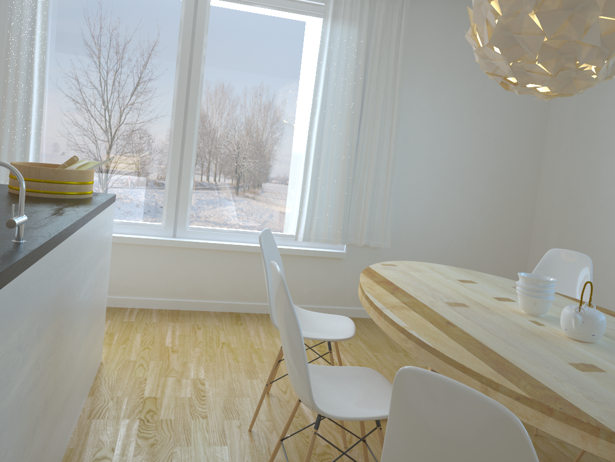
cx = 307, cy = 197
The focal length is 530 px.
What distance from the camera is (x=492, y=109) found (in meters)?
4.51

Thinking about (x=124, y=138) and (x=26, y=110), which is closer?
(x=26, y=110)

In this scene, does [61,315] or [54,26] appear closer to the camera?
[61,315]

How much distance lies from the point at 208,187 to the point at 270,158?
1.77ft

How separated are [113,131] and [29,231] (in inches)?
98.2

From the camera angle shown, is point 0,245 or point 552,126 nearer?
point 0,245

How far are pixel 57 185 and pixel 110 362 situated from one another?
44.0 inches

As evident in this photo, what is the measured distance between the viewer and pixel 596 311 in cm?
189

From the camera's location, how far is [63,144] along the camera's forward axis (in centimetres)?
389

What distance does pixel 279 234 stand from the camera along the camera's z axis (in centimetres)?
429

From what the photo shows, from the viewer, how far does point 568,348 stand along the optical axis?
1791mm

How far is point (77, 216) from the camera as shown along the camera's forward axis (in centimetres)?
201

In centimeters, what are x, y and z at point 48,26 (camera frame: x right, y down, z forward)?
(-185, -122, 380)

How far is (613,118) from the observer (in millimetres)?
3925

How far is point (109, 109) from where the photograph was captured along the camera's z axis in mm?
3936

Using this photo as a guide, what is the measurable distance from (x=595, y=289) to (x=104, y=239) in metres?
3.44

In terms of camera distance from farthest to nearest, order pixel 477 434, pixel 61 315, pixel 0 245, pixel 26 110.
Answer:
pixel 26 110 > pixel 61 315 > pixel 0 245 > pixel 477 434

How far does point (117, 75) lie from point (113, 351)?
1982 mm

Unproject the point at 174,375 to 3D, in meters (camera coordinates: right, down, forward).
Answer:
(-0.73, 0.98, 2.92)

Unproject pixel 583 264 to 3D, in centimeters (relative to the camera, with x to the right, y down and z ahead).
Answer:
(157, 38, 303)

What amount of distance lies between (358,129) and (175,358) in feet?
7.06

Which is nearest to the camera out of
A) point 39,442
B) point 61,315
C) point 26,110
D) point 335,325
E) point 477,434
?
point 477,434

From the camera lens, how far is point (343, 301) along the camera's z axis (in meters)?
4.38
